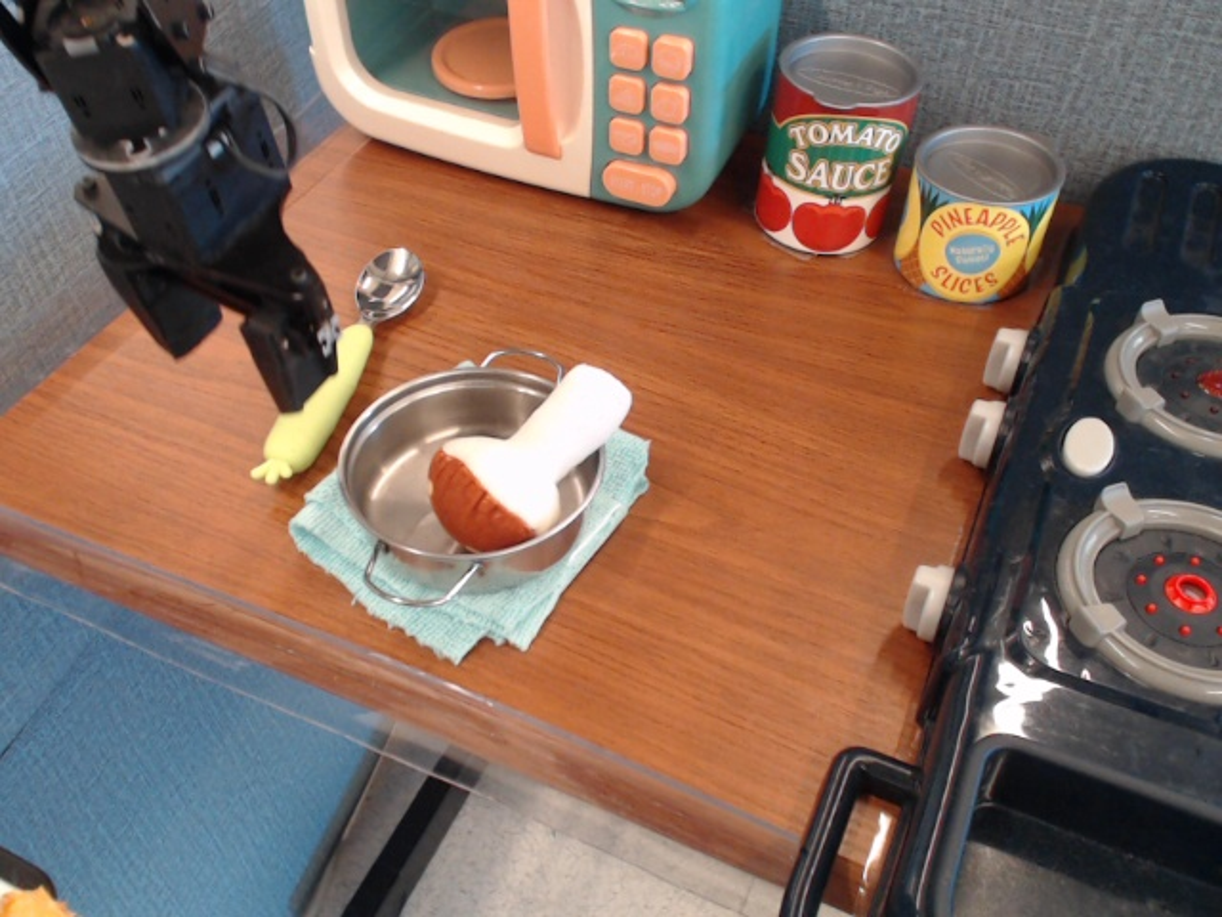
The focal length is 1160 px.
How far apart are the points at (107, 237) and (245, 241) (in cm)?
6.2
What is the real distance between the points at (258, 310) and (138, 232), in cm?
4.4
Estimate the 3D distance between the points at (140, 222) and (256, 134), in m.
0.046
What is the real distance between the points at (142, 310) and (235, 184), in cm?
7.4
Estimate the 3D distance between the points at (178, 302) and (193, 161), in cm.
8.9
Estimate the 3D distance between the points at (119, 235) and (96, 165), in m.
0.068
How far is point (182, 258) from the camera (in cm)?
37.2
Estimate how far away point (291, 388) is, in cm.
39.9
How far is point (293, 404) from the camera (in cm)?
40.8
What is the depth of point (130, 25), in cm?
31.4
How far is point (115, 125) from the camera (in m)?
0.332
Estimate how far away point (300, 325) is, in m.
0.378
